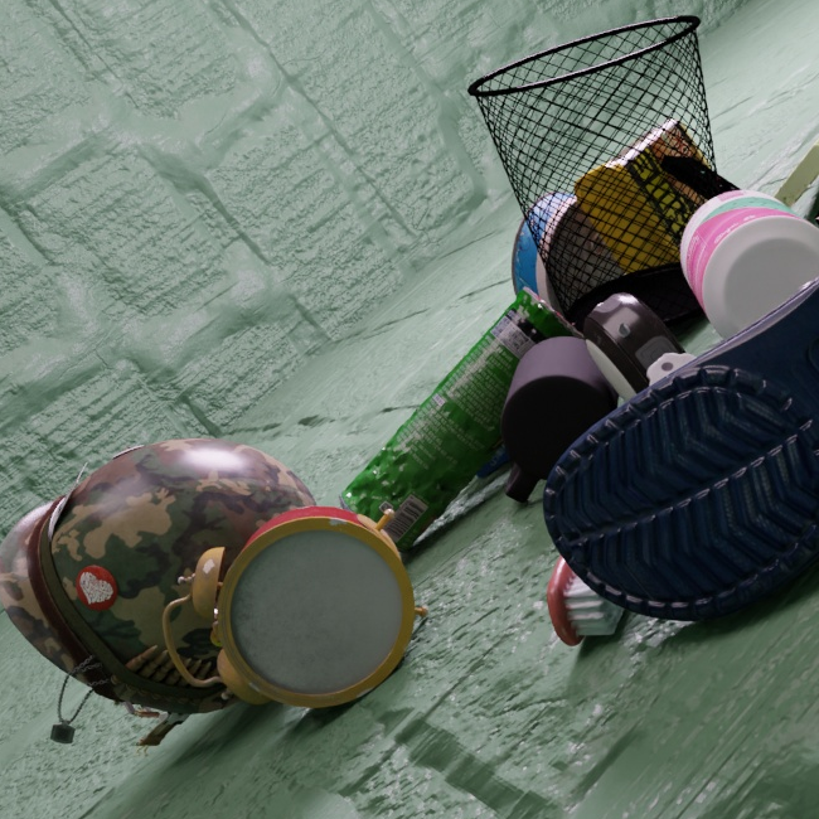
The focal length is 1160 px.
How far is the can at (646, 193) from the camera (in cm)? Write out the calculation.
Edge pixels: (590, 221), (700, 152)
Actual size across the line of sight ≈ 12.1 cm
Size in the image = √((700 - 590)² + (221 - 152)²) = 130 px
Distance from the camera = focal length × actual size / size in the image = 1160 × 12.1 / 130 = 108.0 cm
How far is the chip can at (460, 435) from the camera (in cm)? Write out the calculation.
Edge pixels: (555, 310), (369, 519)
Actual size across the line of sight ≈ 21.6 cm
Size in the image = √((555 - 369)² + (519 - 310)²) = 280 px
Distance from the camera = focal length × actual size / size in the image = 1160 × 21.6 / 280 = 89.5 cm
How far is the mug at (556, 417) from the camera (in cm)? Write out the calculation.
Edge pixels: (611, 385), (506, 494)
Actual size across the line of sight ≈ 10.7 cm
Size in the image = √((611 - 506)² + (494 - 385)²) = 151 px
Distance from the camera = focal length × actual size / size in the image = 1160 × 10.7 / 151 = 82.2 cm
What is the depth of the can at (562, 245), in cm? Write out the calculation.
Edge pixels: (528, 209), (591, 306)
Actual size across the line of sight ≈ 11.2 cm
Size in the image = √((591 - 528)² + (306 - 209)²) = 116 px
Distance from the camera = focal length × actual size / size in the image = 1160 × 11.2 / 116 = 112.0 cm
